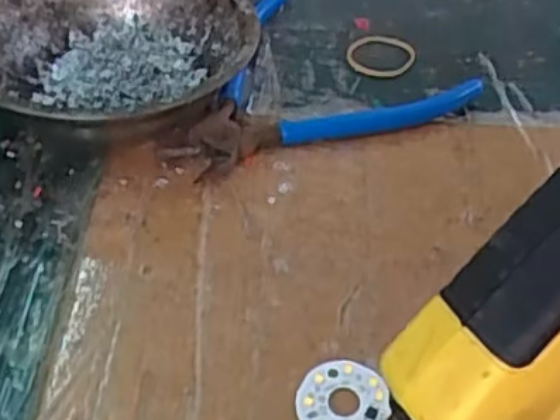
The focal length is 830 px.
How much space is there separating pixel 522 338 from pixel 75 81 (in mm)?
276

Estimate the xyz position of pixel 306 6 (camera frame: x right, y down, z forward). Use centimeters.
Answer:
(1.5, -11.1, 44.4)

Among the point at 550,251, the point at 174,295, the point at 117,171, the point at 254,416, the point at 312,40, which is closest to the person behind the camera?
the point at 550,251

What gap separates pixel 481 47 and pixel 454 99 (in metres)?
0.060

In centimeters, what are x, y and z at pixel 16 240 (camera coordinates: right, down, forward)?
(-10.1, 1.1, 33.1)

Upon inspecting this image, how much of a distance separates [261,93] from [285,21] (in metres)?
0.063

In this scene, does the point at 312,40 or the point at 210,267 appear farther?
the point at 312,40

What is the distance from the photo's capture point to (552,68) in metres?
0.416

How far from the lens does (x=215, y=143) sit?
35.2 centimetres

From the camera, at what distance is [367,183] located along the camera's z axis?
34.9 centimetres

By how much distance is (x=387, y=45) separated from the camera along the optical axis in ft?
1.382

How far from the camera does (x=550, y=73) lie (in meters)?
0.413

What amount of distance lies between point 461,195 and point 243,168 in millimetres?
93

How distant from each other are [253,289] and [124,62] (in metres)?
0.138

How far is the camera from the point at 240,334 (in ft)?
0.973

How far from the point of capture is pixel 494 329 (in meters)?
0.164

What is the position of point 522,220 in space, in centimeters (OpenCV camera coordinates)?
(5.2, 0.2, 17.2)

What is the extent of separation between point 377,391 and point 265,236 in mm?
81

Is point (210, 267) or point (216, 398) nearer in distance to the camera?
point (216, 398)

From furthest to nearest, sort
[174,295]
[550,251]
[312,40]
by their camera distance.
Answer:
1. [312,40]
2. [174,295]
3. [550,251]

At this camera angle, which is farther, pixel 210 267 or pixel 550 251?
pixel 210 267

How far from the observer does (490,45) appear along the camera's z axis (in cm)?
42.6

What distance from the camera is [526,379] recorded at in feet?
0.536
